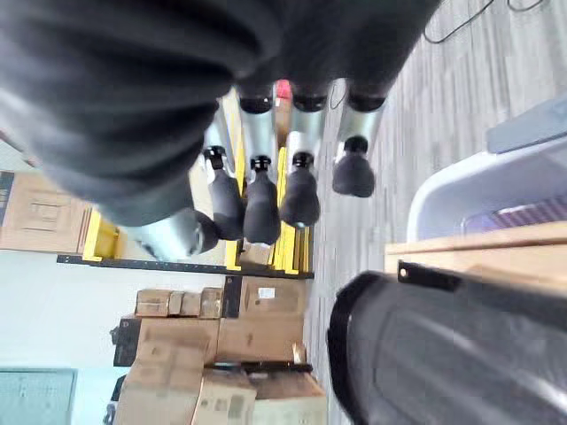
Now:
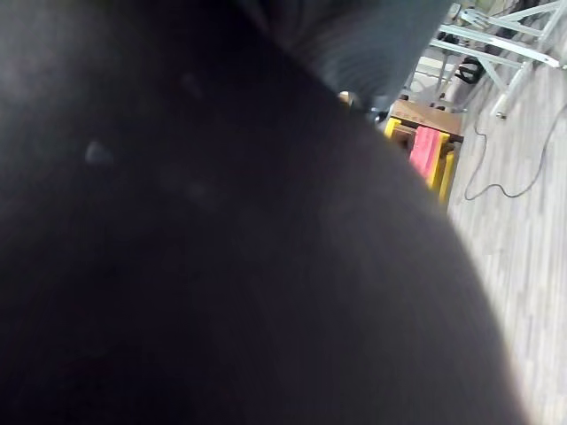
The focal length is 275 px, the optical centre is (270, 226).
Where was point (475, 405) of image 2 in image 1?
out of view
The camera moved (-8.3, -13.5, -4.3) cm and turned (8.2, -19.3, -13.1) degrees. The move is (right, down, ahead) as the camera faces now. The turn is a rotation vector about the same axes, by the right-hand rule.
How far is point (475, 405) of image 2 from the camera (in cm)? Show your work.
Same point in image 1: out of view, so can't triangulate
Depth ≈ 5.9 cm
